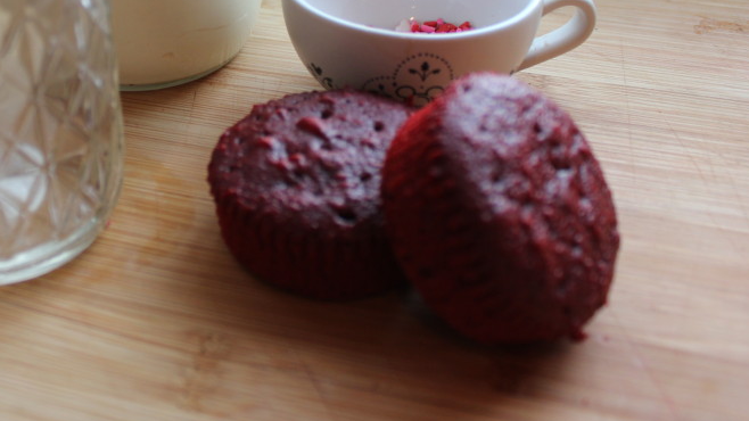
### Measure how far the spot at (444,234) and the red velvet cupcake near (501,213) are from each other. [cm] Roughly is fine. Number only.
1

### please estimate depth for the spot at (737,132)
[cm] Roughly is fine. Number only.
29

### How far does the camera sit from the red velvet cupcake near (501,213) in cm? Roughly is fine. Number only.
22

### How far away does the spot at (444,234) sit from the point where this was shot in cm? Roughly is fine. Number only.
22

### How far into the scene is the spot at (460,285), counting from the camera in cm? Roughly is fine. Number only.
22

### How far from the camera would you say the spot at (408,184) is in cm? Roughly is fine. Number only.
23

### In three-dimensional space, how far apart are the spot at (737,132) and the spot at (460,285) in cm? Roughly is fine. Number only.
11

